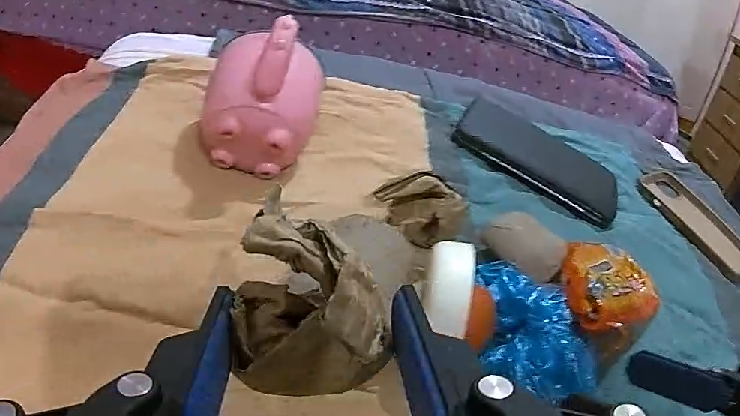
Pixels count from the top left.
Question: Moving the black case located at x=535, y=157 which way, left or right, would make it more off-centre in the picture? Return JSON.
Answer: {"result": "right"}

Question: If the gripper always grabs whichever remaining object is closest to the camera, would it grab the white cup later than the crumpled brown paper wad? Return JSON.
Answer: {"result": "yes"}

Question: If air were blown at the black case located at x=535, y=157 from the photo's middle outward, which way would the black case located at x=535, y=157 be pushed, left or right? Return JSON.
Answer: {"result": "right"}

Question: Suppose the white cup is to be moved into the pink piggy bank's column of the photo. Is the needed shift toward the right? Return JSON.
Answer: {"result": "no"}

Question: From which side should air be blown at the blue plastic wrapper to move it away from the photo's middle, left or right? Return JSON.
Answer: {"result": "left"}

